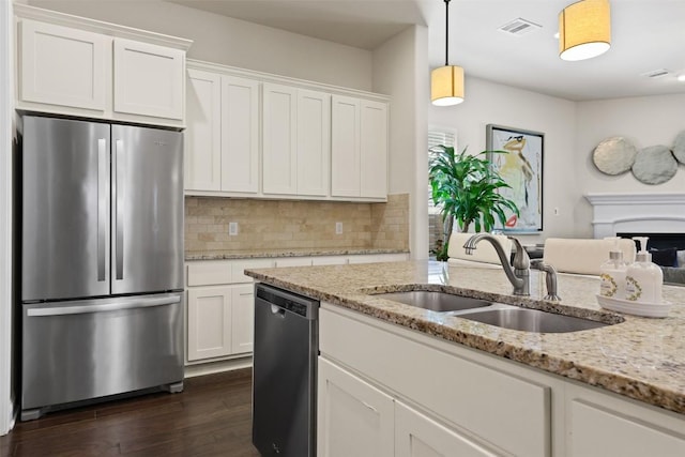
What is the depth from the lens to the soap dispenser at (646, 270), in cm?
110.5
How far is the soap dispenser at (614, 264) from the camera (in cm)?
116.5
